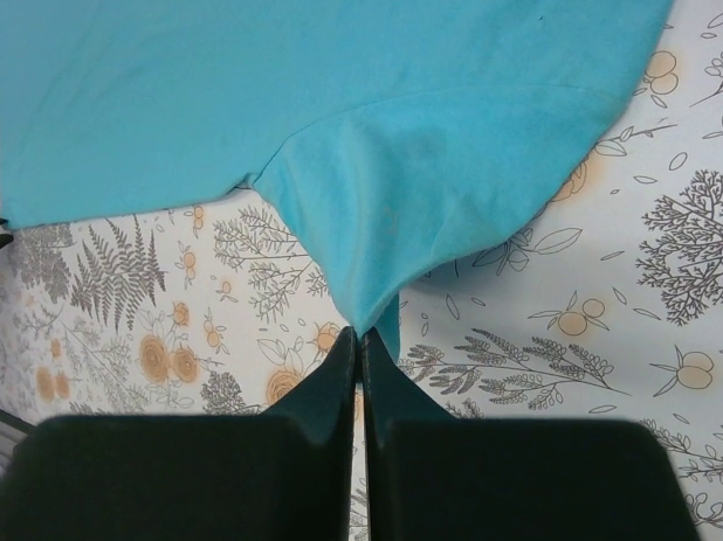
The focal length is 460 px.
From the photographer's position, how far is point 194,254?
0.334m

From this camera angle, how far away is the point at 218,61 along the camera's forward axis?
303 millimetres

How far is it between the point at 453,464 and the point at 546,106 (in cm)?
19.5

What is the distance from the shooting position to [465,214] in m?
0.203

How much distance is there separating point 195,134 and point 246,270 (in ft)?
0.341

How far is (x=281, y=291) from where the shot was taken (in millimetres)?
291

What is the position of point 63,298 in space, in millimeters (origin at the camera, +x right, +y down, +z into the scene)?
(-295, 28, 452)

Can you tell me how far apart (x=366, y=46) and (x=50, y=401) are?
0.494 m

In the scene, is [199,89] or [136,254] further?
[136,254]

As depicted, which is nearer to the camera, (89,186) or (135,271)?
(135,271)

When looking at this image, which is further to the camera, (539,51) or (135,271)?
(135,271)

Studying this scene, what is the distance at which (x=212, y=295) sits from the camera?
328 millimetres

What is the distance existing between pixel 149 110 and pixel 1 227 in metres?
0.300

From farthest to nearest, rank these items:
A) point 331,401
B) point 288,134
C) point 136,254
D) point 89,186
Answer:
point 89,186
point 136,254
point 288,134
point 331,401

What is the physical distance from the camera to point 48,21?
41.7cm

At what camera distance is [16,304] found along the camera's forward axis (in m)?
0.514

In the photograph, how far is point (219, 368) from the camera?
13.03 inches

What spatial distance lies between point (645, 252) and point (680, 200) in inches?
0.91

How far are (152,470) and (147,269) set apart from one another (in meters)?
0.372

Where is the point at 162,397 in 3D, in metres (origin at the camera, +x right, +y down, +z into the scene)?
(-0.164, 0.105, 0.374)

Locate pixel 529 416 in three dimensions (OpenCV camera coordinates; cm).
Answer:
(7.8, 6.8, 21.2)

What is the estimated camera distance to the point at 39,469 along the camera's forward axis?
0.031 m

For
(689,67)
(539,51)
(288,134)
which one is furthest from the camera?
(288,134)
